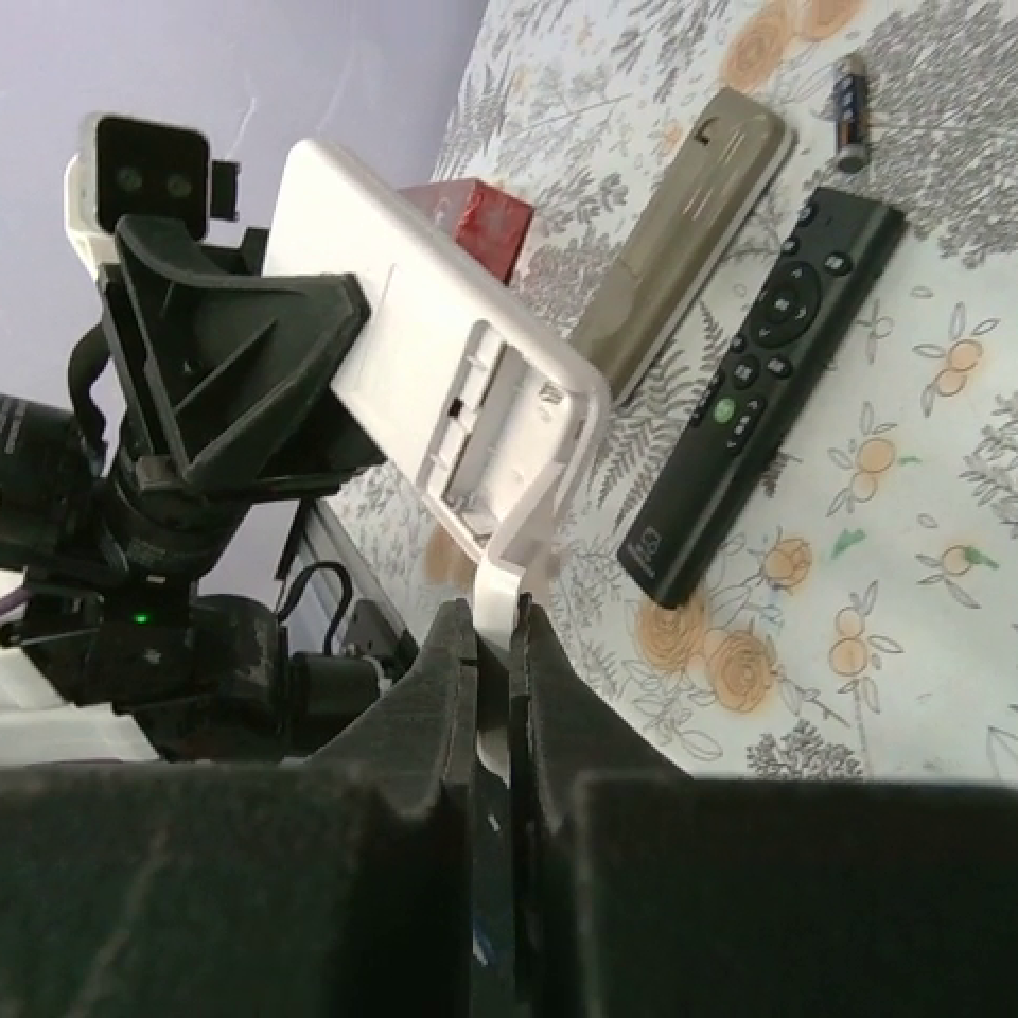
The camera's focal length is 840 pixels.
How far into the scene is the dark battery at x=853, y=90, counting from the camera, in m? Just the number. 0.281
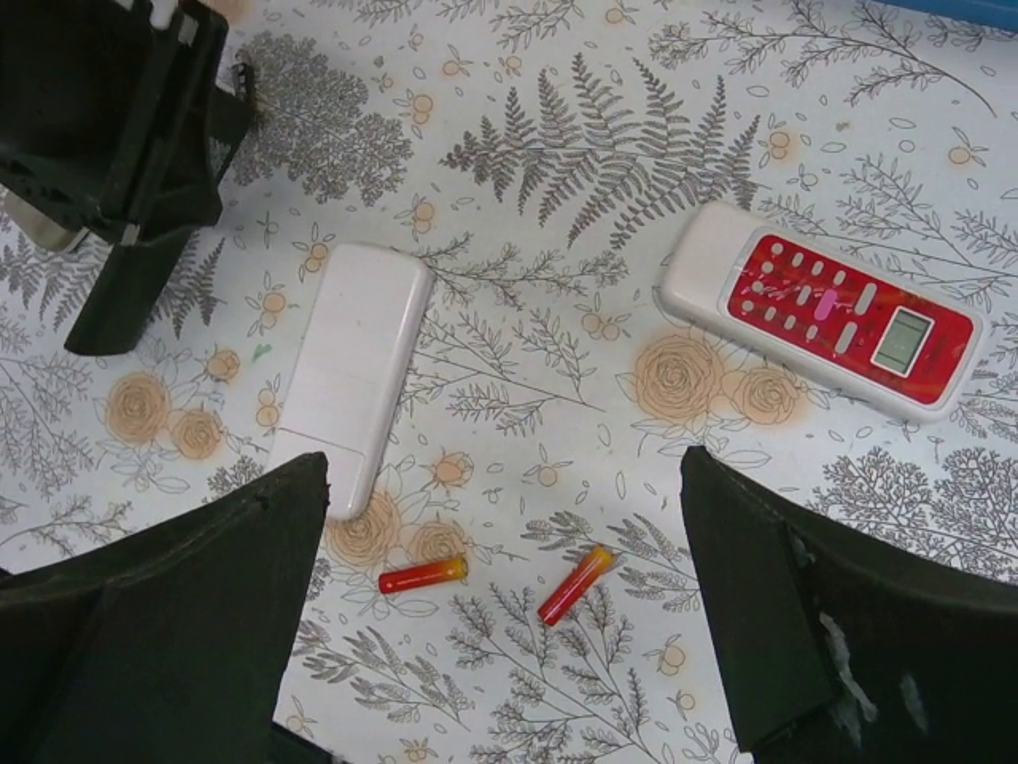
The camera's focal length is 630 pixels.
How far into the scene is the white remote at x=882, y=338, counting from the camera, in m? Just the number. 0.265
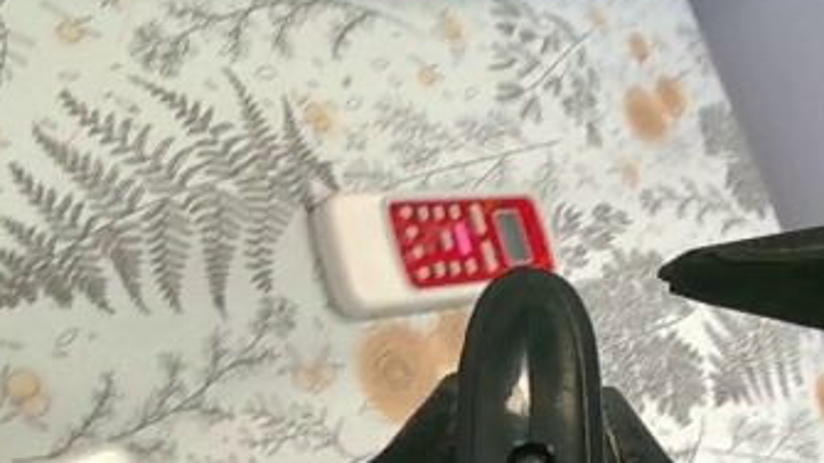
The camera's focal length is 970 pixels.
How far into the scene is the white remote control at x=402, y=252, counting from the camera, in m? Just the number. 0.422
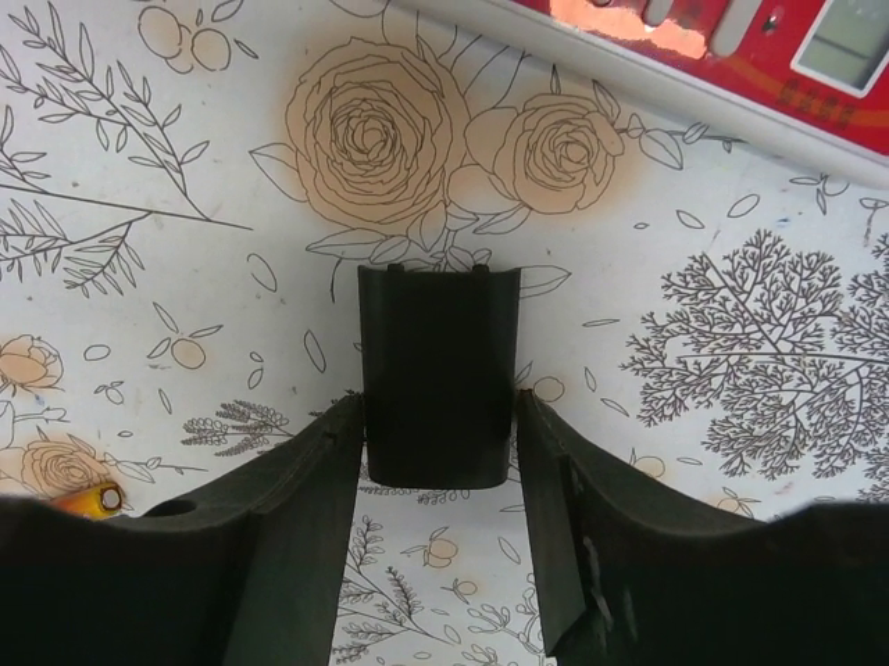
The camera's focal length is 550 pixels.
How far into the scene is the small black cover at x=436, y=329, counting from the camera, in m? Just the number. 0.133
